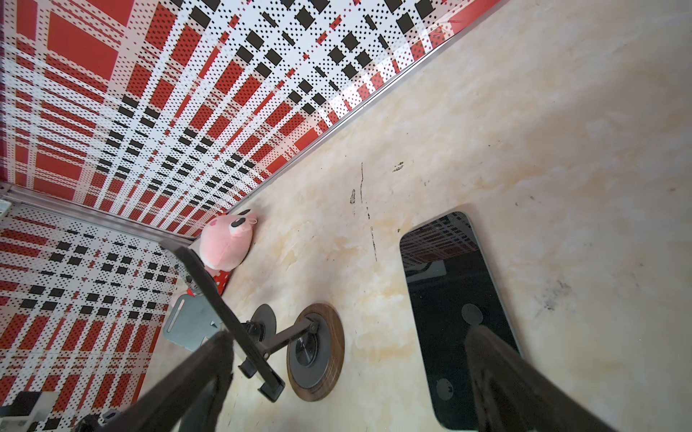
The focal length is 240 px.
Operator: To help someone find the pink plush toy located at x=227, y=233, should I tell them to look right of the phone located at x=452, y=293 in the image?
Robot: No.
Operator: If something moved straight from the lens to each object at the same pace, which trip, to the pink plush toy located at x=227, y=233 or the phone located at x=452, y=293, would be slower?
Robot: The pink plush toy.
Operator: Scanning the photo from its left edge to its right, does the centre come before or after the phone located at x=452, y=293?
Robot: Before.
